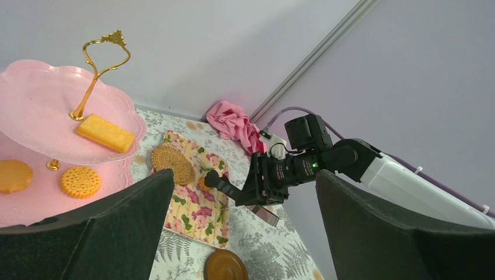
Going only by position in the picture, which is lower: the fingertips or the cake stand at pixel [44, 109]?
The fingertips.
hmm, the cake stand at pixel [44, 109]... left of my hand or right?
Left.
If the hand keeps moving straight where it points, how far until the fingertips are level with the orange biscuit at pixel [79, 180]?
Approximately 94 mm.
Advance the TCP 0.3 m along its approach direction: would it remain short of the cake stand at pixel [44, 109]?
No.
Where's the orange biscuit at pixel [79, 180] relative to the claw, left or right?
Left.
